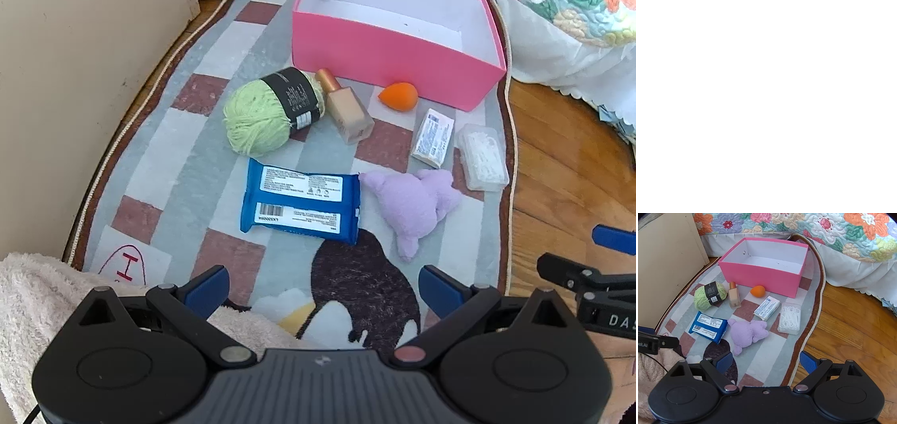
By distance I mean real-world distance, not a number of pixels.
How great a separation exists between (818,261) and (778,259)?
0.19 metres

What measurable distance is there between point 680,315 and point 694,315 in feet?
0.24

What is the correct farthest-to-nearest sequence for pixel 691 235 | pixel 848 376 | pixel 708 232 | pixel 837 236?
pixel 708 232, pixel 691 235, pixel 837 236, pixel 848 376

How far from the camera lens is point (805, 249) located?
16.41 inches

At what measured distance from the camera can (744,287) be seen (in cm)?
44.8

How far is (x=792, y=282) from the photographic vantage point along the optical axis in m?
0.36

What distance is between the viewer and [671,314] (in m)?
0.41

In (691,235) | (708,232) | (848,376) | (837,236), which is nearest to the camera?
(848,376)

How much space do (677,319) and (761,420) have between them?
1.690 feet

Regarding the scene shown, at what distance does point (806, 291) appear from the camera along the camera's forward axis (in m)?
0.42

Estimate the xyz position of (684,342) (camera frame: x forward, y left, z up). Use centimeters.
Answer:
(35.2, 28.4, -6.5)

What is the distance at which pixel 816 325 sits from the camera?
35.2 centimetres

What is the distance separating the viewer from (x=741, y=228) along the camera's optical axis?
0.45m

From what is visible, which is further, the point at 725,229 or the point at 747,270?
the point at 725,229

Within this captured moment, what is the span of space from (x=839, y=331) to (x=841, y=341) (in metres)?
0.04

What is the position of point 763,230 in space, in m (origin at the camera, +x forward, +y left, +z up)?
(0.454, 0.013, 0.449)

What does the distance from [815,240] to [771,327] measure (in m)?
0.39

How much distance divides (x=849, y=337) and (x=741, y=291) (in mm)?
427

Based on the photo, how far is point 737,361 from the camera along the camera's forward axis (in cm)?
30.8

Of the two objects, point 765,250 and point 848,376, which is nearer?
point 848,376

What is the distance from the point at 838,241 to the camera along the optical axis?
11.73 inches

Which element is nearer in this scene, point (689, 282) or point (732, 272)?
point (732, 272)

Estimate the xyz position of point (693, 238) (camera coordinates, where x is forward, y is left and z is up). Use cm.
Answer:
(37.5, 32.9, 38.9)
